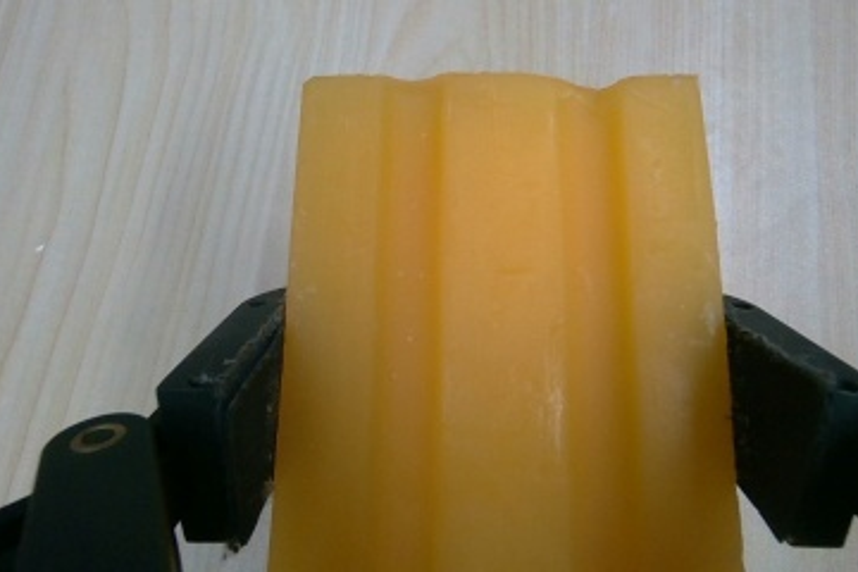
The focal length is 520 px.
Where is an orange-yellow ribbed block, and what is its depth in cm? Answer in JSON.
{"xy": [504, 437], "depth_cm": 7.1}
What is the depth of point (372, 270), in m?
0.077
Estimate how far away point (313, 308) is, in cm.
7.7
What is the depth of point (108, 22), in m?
0.196
